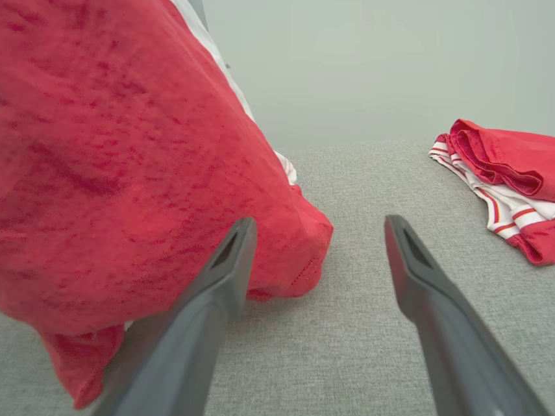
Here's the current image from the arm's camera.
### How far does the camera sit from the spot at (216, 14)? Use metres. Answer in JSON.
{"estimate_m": 0.642}

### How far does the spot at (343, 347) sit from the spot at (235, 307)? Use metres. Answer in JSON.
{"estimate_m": 0.128}

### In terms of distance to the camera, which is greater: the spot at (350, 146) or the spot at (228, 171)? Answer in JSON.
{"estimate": "spot at (350, 146)"}

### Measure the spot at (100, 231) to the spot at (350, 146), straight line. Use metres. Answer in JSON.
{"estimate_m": 0.345}

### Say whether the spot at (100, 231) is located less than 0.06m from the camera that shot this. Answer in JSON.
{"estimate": false}

